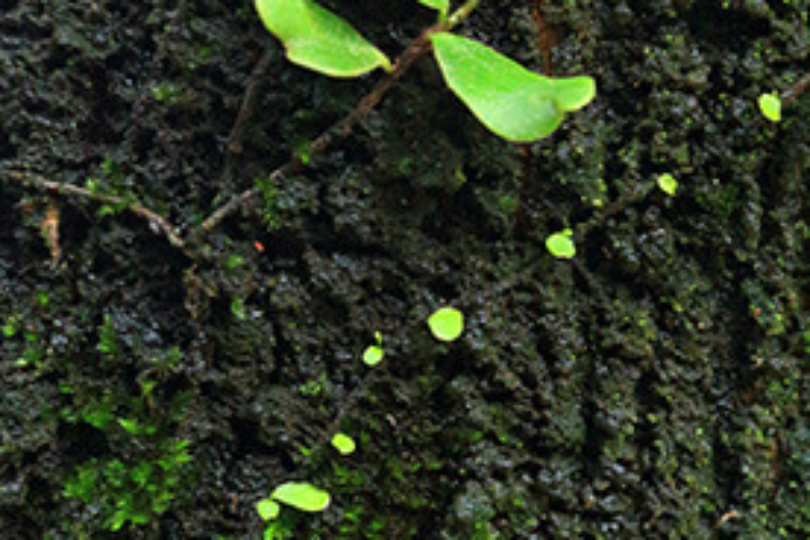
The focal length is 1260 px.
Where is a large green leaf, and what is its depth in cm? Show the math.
Pixel: (509, 89)
Edge pixels: (435, 57), (564, 115)
Apparent size = sqrt((564 - 435)^2 + (115 - 57)^2) = 141 px
Real size: about 2.6 cm
Depth = focal length * real size / apparent size = 1260 * 2.6 / 141 = 23.2 cm
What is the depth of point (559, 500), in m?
0.257
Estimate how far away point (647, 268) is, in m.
0.260
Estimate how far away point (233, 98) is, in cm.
25.0
